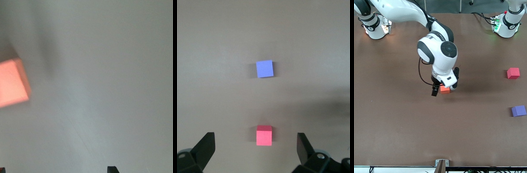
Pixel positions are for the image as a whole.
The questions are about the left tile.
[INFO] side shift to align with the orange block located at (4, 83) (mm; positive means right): -87
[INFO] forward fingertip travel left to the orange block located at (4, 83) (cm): 11.2
